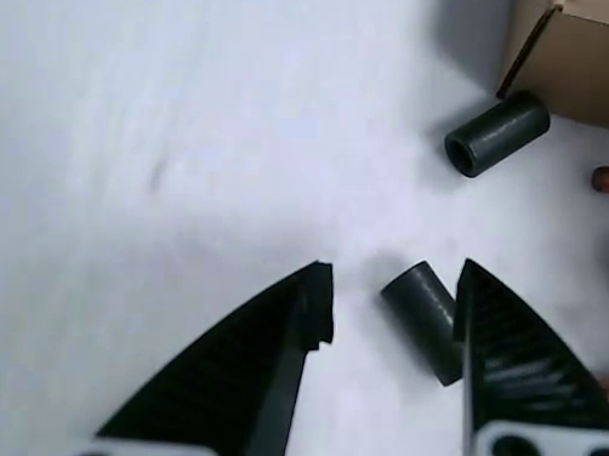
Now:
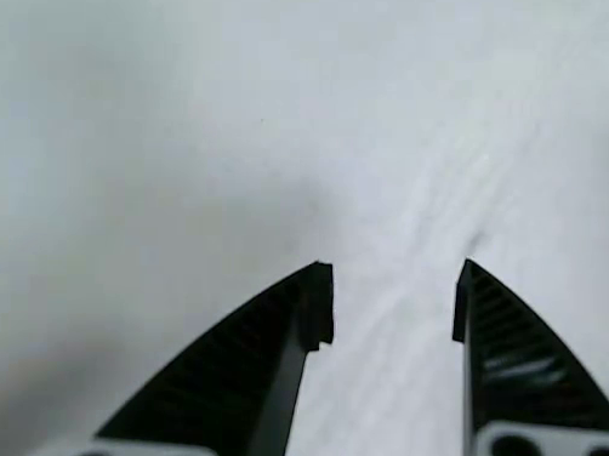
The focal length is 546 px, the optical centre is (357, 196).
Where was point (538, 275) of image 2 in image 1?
[234, 179]
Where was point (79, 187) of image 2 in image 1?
out of view
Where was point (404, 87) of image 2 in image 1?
[42, 34]
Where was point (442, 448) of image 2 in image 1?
hidden
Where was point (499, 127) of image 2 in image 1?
[160, 42]
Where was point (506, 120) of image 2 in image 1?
[167, 32]
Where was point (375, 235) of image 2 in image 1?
[42, 204]
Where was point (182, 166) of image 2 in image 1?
out of view
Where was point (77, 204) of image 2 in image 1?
out of view
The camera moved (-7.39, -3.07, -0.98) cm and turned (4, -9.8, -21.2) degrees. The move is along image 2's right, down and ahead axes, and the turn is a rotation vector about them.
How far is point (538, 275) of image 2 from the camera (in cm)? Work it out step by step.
In image 1: (234, 179)
Lens distortion: small
With the camera's turn undone = (234, 179) rotated by (-4, 9.8, 21.2) degrees = (335, 191)
Parallax in x = 335 - 538 = -203 px
Pixels from centre = 335 - 357 = -22 px
Depth = (focal length * move right - pixels from centre * move ahead) / parallax = (546 * (-7.39) - (-22) * (-0.98)) / (-203) = (-4034.94 - 21.56) / (-203) = -4056.5 / (-203) = 20.0 cm
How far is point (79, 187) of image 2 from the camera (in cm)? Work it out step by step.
In image 1: out of view, so can't triangulate
Depth ~ 20.3 cm
